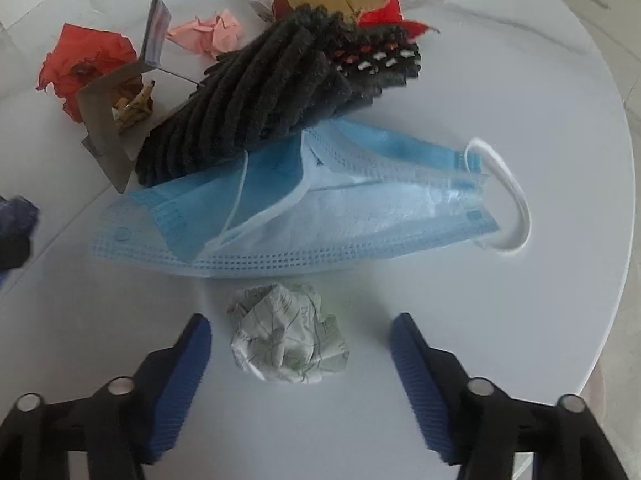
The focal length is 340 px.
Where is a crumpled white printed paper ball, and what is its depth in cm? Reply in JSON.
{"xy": [289, 340], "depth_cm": 10.2}
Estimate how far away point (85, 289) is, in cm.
14.2
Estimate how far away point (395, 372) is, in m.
0.117
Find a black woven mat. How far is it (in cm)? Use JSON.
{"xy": [267, 92], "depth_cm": 8.7}
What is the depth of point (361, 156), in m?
0.108
